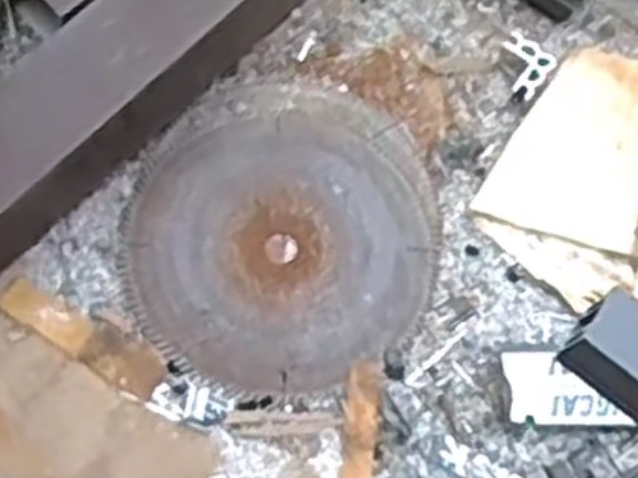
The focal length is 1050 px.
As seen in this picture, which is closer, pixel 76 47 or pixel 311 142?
pixel 76 47

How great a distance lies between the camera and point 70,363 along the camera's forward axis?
751 millimetres

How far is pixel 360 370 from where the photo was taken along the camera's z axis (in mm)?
773

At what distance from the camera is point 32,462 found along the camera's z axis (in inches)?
28.17

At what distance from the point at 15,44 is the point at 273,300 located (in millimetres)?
316

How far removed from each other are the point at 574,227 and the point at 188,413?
0.334 m

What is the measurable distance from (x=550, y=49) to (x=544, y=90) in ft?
0.160

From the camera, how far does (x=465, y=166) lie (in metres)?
0.858

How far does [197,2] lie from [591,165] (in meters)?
0.339

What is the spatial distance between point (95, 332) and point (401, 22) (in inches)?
14.88

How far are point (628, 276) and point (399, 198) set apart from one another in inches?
7.32

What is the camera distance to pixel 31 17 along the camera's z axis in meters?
0.870

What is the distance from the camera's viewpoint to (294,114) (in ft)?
2.809

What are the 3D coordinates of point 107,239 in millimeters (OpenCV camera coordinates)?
(-163, 1, 802)

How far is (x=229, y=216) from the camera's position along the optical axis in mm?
816

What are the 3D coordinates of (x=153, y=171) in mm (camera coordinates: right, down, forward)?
(-133, -54, 834)

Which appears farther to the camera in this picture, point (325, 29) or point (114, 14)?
point (325, 29)

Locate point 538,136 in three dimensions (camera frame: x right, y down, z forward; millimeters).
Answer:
(180, -85, 867)

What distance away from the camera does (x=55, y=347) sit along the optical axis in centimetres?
75.4

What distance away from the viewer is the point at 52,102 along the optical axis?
0.754 meters

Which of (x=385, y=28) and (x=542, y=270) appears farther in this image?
(x=385, y=28)
